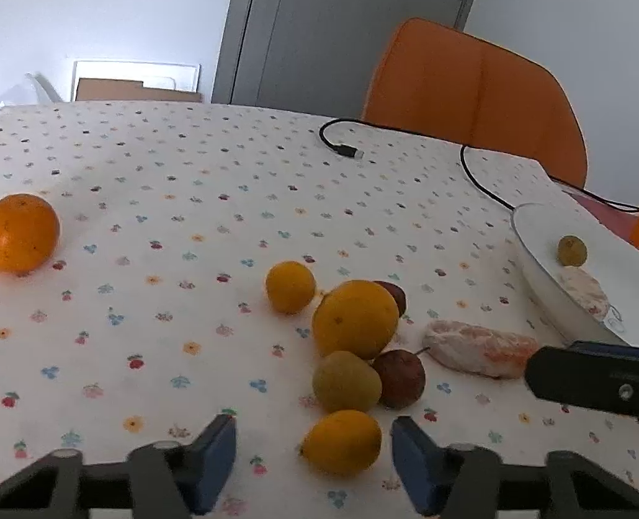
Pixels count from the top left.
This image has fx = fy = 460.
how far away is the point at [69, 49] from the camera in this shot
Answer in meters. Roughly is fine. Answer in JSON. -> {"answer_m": 1.34}
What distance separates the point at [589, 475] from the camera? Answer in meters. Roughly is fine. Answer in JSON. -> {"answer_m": 0.07}
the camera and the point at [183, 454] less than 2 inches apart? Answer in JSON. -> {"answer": false}
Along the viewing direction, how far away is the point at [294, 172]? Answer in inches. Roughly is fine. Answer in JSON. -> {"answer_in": 15}
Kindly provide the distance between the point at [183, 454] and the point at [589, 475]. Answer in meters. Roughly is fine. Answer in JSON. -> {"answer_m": 0.09}
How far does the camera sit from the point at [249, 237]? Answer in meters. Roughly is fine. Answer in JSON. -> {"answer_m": 0.28}
